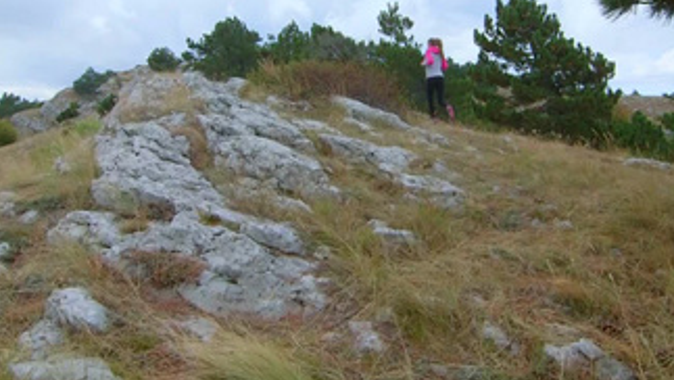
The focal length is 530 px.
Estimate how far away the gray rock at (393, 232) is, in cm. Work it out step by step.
Endpoints: (369, 225), (416, 241)
Real size: about 35.7 cm
Size in the image = sqrt((416 - 369)^2 + (241 - 225)^2) = 50 px
Depth = focal length * real size / size in the image = 530 * 35.7 / 50 = 378.4 cm
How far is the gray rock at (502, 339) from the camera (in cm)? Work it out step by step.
Endpoints: (482, 325), (518, 351)
Real size: about 21.8 cm
Size in the image = sqrt((518 - 482)^2 + (351 - 325)^2) = 44 px
Depth = focal length * real size / size in the image = 530 * 21.8 / 44 = 262.6 cm
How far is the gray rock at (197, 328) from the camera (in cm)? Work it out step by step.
Endpoints: (180, 320), (213, 337)
Real size: about 18.3 cm
Size in the image = sqrt((213 - 180)^2 + (337 - 320)^2) = 37 px
Depth = focal length * real size / size in the image = 530 * 18.3 / 37 = 262.1 cm
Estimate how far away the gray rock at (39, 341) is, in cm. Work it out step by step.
Endpoints: (21, 352), (58, 324)
Real size: about 22.0 cm
Size in the image = sqrt((58 - 21)^2 + (352 - 324)^2) = 46 px
Depth = focal length * real size / size in the image = 530 * 22.0 / 46 = 253.5 cm
